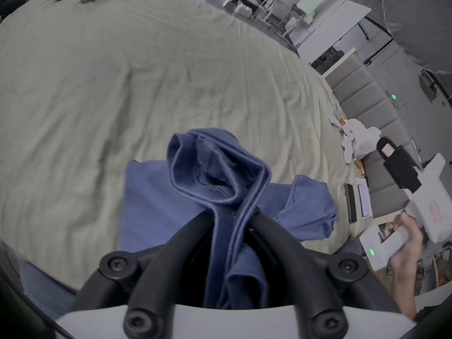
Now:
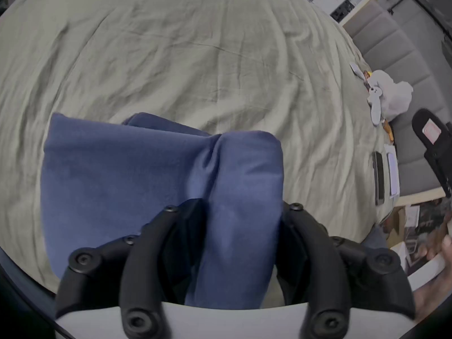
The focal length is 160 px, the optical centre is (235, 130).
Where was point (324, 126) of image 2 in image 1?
[308, 168]
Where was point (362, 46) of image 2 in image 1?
[341, 96]
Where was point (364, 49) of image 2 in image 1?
[343, 98]
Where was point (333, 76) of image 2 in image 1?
[315, 130]
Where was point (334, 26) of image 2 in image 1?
[318, 81]
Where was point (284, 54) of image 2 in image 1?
[283, 118]
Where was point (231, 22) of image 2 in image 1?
[251, 93]
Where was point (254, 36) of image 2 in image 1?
[265, 105]
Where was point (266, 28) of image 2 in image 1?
[271, 96]
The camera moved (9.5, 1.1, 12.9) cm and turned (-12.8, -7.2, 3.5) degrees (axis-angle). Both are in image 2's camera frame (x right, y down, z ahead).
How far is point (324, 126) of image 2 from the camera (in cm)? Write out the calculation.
Match in image 1: (308, 168)
Lens distortion: too large to triangulate
Estimated depth ≈ 27.4 cm
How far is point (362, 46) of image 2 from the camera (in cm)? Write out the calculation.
Match in image 1: (341, 96)
Lens distortion: too large to triangulate
Estimated depth ≈ 67.7 cm
